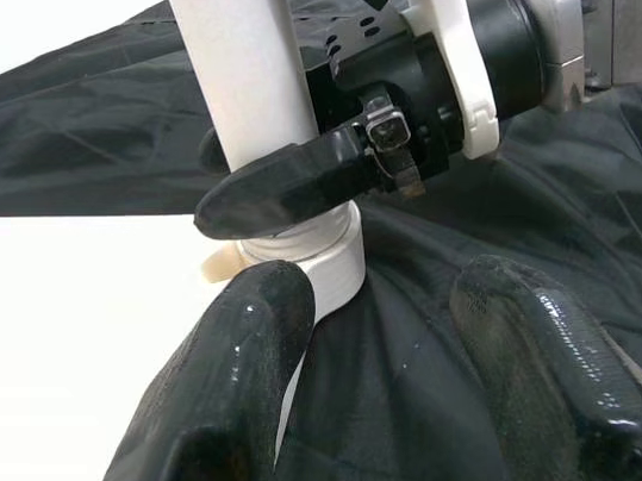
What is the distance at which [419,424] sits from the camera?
16.7 centimetres

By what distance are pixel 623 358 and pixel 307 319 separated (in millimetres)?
63

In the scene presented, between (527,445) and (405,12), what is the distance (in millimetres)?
134

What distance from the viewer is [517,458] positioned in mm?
71

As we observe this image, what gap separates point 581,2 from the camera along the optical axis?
0.481 feet

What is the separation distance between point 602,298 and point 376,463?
0.398ft

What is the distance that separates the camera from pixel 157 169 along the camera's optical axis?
0.302 meters

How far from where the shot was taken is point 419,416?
169 mm

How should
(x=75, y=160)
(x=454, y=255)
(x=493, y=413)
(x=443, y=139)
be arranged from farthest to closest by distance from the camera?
(x=75, y=160)
(x=454, y=255)
(x=443, y=139)
(x=493, y=413)

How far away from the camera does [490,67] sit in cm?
15.3

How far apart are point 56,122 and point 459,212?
0.287 m

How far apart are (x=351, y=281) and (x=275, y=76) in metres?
0.089

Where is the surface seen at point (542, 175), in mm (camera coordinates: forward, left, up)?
(250, -117, 34)

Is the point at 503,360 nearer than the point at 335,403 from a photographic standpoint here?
Yes

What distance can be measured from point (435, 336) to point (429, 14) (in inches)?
4.63

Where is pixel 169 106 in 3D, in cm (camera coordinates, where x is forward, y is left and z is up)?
(34.3, 10.6, 9.4)

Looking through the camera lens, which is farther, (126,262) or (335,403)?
(126,262)

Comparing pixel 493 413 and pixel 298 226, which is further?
pixel 298 226

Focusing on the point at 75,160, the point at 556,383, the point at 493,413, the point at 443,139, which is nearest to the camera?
the point at 556,383

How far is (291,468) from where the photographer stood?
0.165m

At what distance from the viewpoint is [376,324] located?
0.202 m

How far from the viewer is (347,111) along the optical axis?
167 millimetres

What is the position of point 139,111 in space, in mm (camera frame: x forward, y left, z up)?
(344, 127, 91)
